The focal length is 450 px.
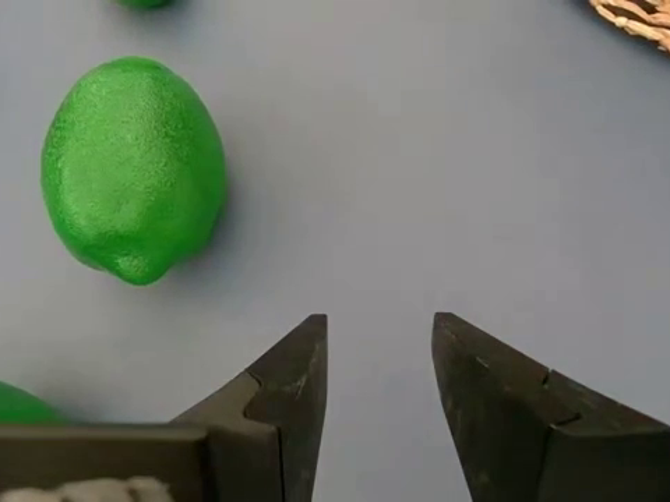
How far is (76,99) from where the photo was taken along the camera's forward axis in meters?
0.158

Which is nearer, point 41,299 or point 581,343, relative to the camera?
point 581,343

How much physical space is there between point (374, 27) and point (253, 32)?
0.062 metres

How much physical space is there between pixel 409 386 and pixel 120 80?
153 mm

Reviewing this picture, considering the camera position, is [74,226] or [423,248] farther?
[423,248]

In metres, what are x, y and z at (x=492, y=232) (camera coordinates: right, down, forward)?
(0.062, -0.007, 0.177)

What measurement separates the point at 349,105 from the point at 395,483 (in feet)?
0.514

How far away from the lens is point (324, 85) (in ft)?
0.693

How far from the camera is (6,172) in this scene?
23.7 cm

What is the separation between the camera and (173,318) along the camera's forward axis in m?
0.195

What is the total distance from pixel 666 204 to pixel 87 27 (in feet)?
0.980

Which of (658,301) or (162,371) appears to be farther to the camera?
(162,371)

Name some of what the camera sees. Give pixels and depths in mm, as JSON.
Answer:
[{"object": "lime", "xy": [136, 165], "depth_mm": 153}]

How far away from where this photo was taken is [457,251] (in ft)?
0.582

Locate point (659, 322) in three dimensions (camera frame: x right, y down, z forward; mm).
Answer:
(113, 25, 156)

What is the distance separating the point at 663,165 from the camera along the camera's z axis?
0.170 metres

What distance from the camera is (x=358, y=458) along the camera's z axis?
6.47 inches

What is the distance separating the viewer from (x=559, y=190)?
176mm
